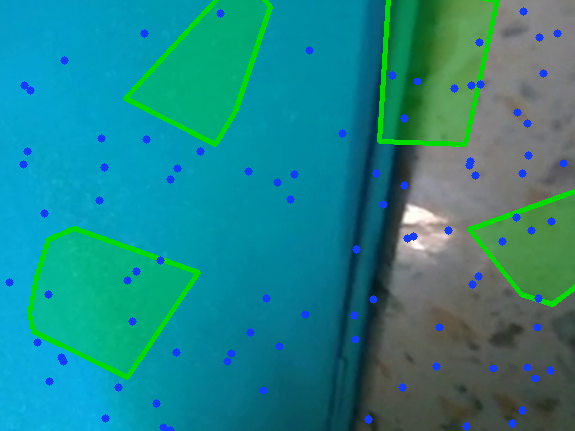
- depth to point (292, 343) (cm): 6.9
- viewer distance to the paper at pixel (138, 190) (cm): 7.3
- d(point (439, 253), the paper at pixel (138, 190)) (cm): 2.9
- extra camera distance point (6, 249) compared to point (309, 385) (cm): 2.1
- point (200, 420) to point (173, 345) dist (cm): 0.9
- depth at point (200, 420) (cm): 8.0
